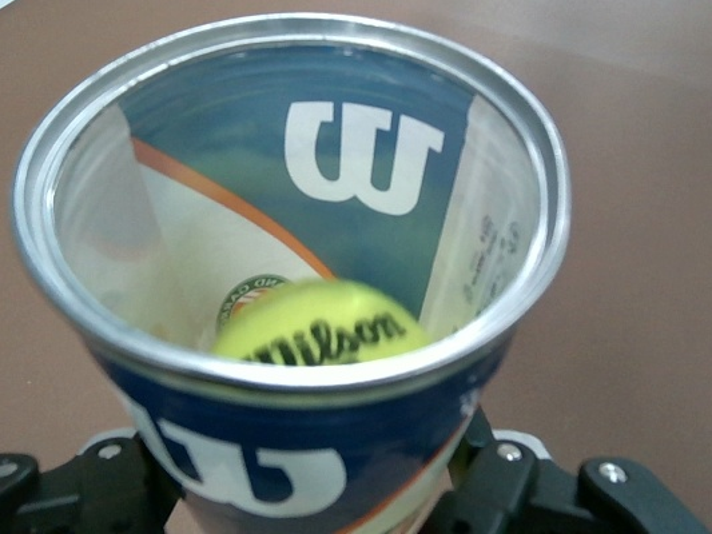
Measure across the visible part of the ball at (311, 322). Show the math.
Real size ≈ 5.7 cm
Opposite edges: (222, 327), (414, 318)
Apparent size = √((414 − 222)² + (327 − 318)²) = 192 px
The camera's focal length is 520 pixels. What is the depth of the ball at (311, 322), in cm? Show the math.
Distance = focal length × real size ÷ apparent size = 520 × 5.7 ÷ 192 = 15.4 cm
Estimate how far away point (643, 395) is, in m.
0.259
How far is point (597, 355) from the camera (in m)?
0.271
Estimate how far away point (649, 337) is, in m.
0.278
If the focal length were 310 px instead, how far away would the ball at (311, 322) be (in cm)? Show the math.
Distance = focal length × real size ÷ apparent size = 310 × 5.7 ÷ 192 = 9.2 cm
